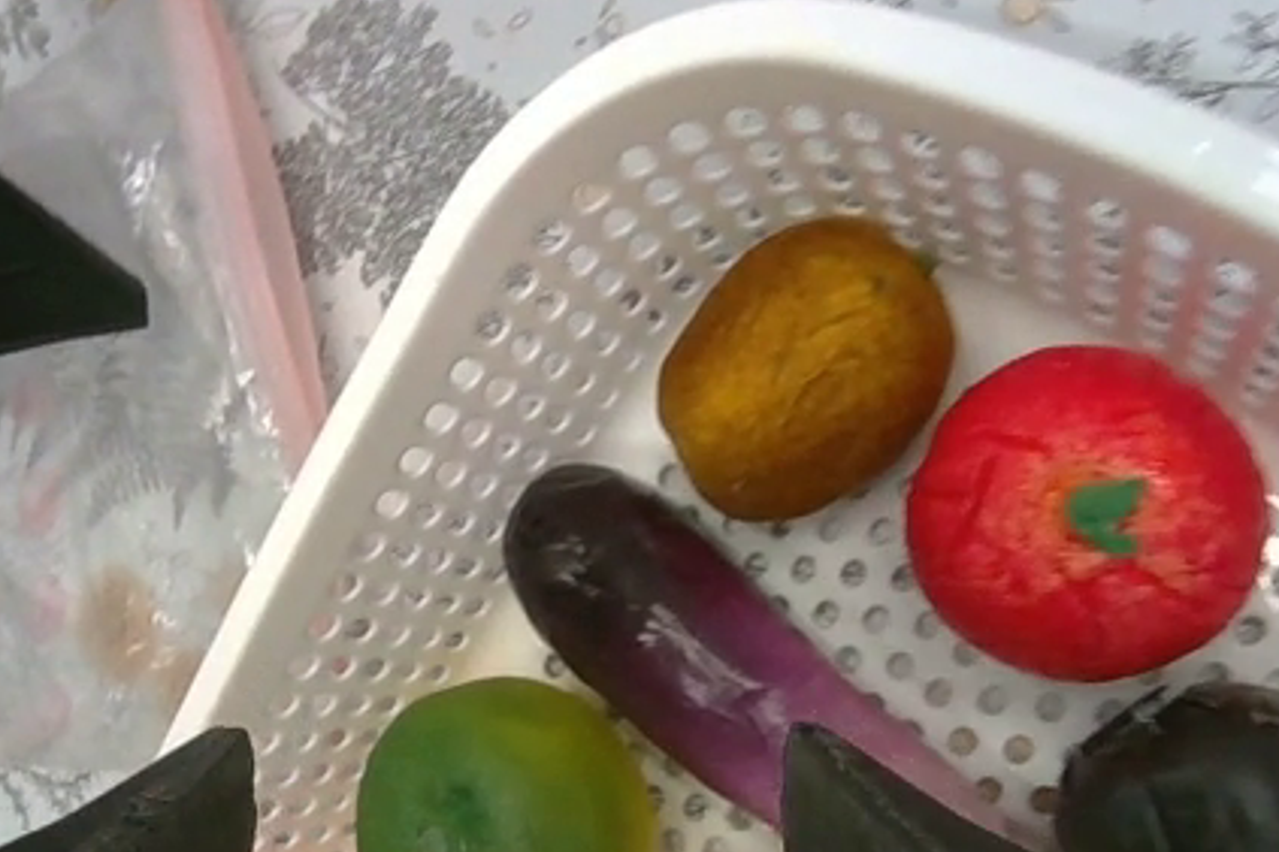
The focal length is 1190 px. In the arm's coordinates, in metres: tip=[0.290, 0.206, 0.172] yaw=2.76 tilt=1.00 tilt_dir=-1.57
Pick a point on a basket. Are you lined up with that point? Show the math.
Basket: pixel (1093, 209)
Spot straight below the gripper: (811, 703)
Gap right in the picture ≈ 0.057 m
Gap up in the picture ≈ 0.088 m
Picture right, in the arm's axes = (cos(yaw), sin(yaw)) = (cos(2.76), sin(2.76)) = (-0.928, 0.372)
Picture up, in the arm's axes = (-sin(yaw), cos(yaw)) = (-0.372, -0.928)
Move = gap right · picture right + gap up · picture up = 0.057 · (-0.928, 0.372) + 0.088 · (-0.372, -0.928) = (-0.086, -0.060) m
Goal = tip + move = (0.290, 0.206) + (-0.086, -0.060) = (0.204, 0.146) m
Length of the move = √((-0.086)² + (-0.060)²) = 0.105 m
Lined up (within 0.02 m)? 0.105 ≥ 0.02, so no
